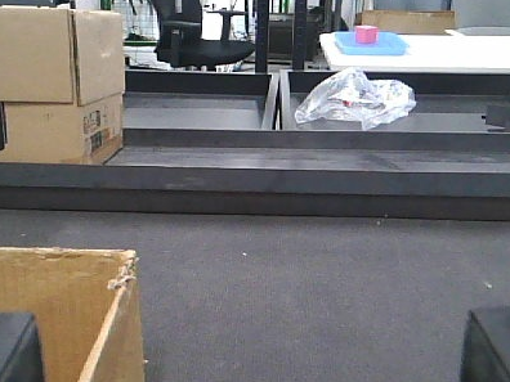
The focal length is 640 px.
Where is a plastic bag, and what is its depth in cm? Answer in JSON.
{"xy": [345, 95], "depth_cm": 162.3}
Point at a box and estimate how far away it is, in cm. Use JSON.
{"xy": [10, 84], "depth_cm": 90.6}
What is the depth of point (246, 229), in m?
0.91
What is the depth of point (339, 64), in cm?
205.7
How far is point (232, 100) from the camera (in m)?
1.70
